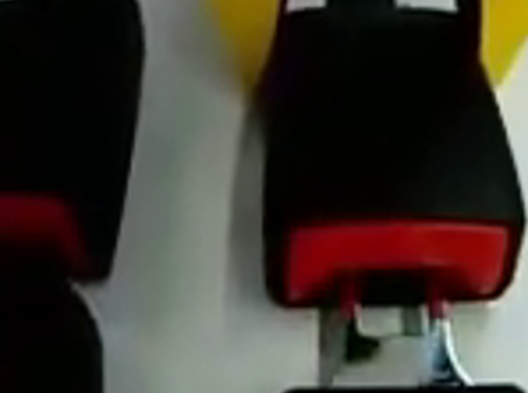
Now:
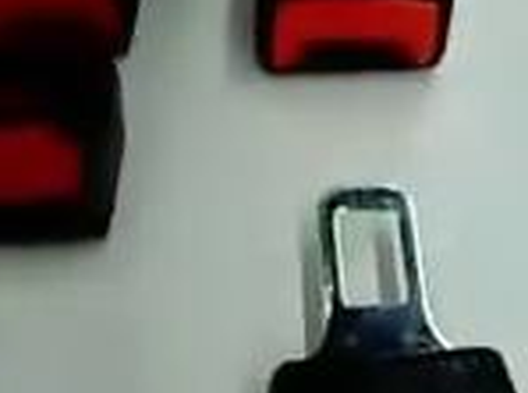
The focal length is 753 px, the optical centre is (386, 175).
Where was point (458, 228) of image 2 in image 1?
out of view
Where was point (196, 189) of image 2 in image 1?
out of view
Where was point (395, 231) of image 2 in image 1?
out of view
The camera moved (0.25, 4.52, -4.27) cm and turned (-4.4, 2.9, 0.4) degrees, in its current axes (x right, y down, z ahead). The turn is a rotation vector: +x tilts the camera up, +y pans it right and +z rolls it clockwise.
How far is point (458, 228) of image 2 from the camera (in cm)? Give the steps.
Same point in image 1: out of view, so can't triangulate
Depth ≈ 18.8 cm
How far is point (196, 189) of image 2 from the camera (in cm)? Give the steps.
Same point in image 1: out of view, so can't triangulate
Depth ≈ 18.4 cm
